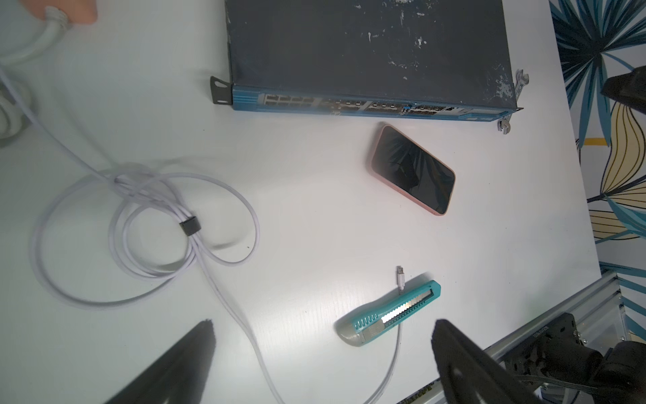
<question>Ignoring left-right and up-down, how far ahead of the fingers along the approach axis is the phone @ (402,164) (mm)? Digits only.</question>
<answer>246</answer>
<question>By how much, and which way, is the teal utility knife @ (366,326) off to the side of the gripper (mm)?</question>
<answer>55 right</answer>
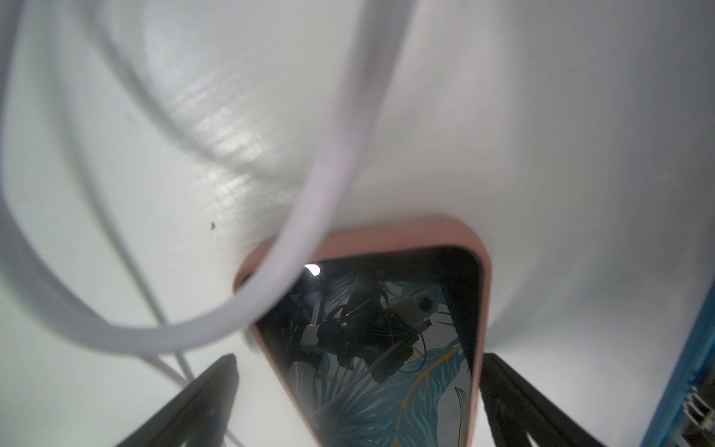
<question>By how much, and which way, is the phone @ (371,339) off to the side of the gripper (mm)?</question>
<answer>4 right</answer>
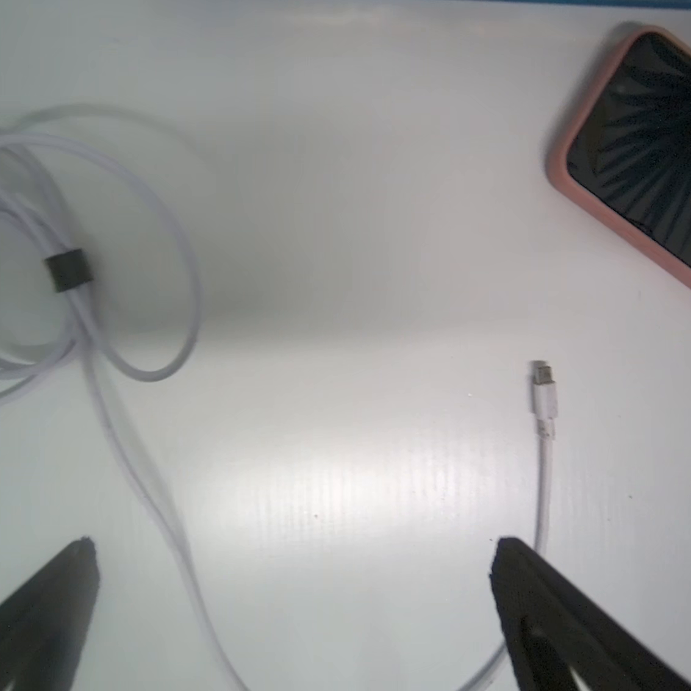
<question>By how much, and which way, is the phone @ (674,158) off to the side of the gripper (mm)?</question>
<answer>172 right</answer>
